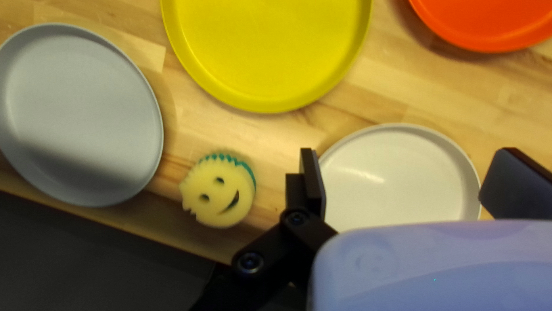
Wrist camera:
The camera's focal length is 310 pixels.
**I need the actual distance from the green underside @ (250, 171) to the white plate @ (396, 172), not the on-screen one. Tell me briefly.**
Best guess: 208mm.

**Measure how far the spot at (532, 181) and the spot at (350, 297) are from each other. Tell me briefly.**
My estimate is 105mm.

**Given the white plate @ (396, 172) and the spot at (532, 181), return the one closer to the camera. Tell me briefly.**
It's the spot at (532, 181).

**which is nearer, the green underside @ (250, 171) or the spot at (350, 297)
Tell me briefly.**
Pretty sure it's the spot at (350, 297).

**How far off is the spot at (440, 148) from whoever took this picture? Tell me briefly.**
Around 418mm.

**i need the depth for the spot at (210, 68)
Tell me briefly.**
Depth: 406mm.

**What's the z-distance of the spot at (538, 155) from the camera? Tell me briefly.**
I'd say 415mm.

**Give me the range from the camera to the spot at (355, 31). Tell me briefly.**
It's about 377mm away.

